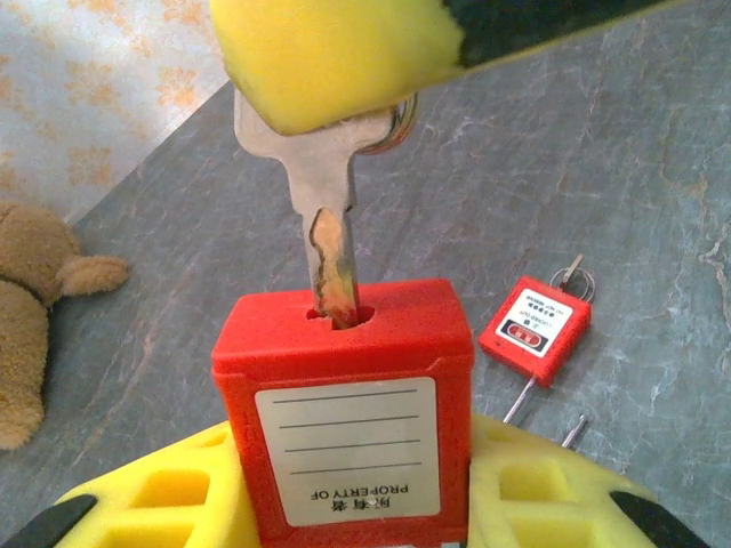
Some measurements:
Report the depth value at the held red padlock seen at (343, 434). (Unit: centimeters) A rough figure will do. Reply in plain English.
The estimated depth of the held red padlock seen at (343, 434) from the camera is 7 cm.

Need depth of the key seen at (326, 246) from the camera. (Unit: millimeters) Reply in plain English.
Measured from the camera, the key seen at (326, 246) is 68 mm away.

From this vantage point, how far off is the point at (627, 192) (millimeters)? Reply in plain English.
The point at (627, 192) lies at roughly 266 mm from the camera.

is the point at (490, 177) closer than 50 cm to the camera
Yes

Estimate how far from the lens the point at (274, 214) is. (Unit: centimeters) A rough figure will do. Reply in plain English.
The point at (274, 214) is at a depth of 39 cm.

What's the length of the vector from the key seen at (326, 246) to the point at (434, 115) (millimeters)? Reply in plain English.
Between the key seen at (326, 246) and the point at (434, 115), the distance is 341 mm.

